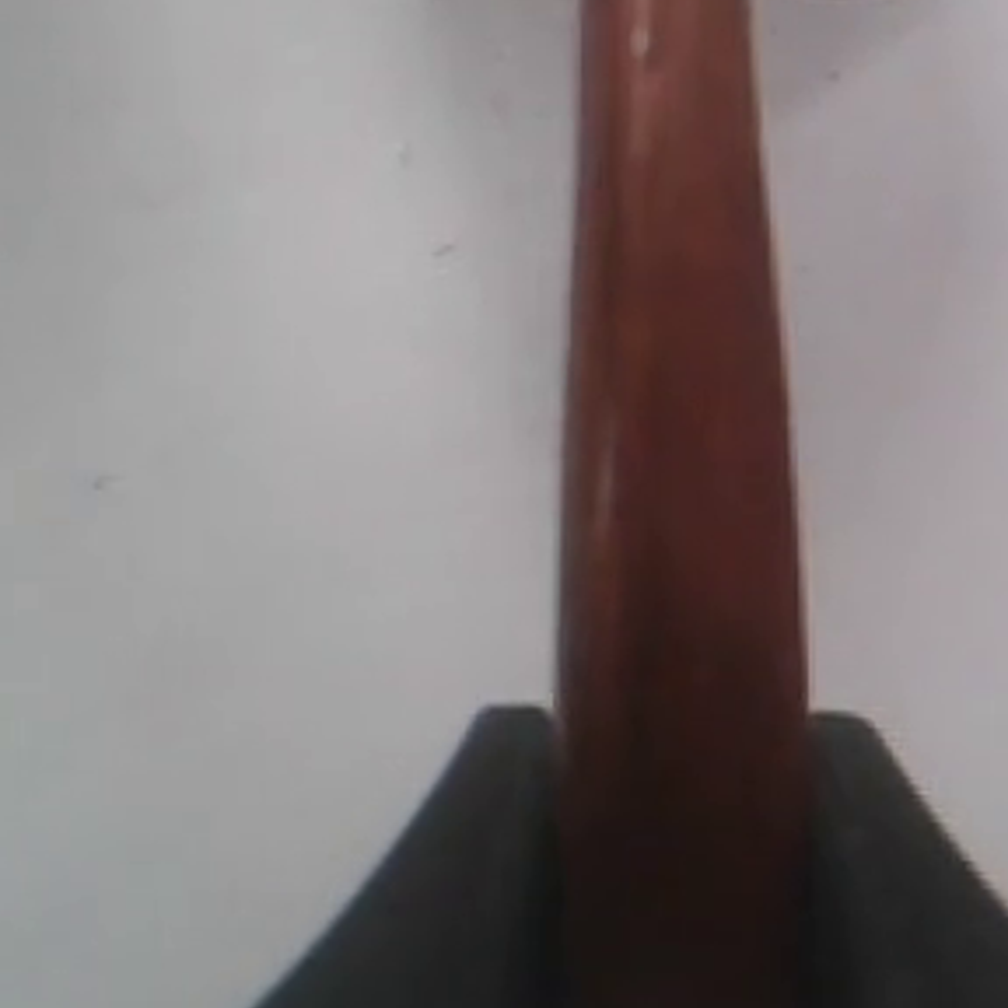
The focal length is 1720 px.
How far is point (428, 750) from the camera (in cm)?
32.8
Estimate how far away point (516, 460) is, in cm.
32.2
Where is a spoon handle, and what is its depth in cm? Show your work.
Location: (680, 698)
Opposite edges: (568, 434), (789, 434)
Size in the image = 789 - 568 = 221 px
Physical size ≈ 1.4 cm
Distance = focal length * physical size / size in the image = 1720 * 1.4 / 221 = 10.9 cm
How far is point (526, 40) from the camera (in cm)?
30.0
